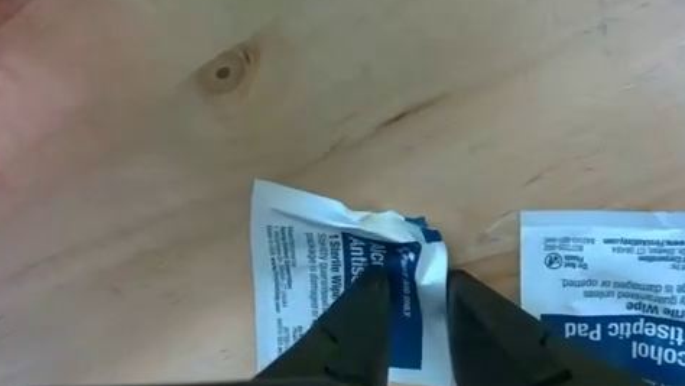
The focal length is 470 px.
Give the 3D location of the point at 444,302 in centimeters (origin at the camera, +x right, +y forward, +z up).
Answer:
(2.3, 10.2, -2.5)

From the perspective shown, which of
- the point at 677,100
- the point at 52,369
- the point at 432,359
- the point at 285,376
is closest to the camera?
the point at 285,376

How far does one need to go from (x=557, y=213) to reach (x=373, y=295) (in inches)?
1.67

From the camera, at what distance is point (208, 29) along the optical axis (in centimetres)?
10.8

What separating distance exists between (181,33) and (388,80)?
0.049 metres

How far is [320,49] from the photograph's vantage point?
10.2 centimetres

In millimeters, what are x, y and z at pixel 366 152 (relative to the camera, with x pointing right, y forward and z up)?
(6, 104, 9)

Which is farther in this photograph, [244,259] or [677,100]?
[244,259]

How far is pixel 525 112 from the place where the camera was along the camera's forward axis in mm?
93

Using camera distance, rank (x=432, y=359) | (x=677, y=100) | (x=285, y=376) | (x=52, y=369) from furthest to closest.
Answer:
(x=52, y=369), (x=432, y=359), (x=677, y=100), (x=285, y=376)

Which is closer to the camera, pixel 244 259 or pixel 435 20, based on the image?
pixel 435 20

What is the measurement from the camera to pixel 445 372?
10.8 centimetres

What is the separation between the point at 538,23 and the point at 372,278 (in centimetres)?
6.1

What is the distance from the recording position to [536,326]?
0.073m

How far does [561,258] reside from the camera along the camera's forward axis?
0.313 feet

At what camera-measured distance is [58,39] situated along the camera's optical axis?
0.119 m

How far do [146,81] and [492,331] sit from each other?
3.75 inches

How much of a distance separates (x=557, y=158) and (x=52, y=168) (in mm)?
125

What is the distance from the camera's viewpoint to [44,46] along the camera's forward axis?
0.120m

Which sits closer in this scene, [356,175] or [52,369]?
[356,175]

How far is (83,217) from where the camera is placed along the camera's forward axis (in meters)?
0.130

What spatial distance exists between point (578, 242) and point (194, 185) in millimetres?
90

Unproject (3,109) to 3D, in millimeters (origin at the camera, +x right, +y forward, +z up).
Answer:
(-87, 128, 22)
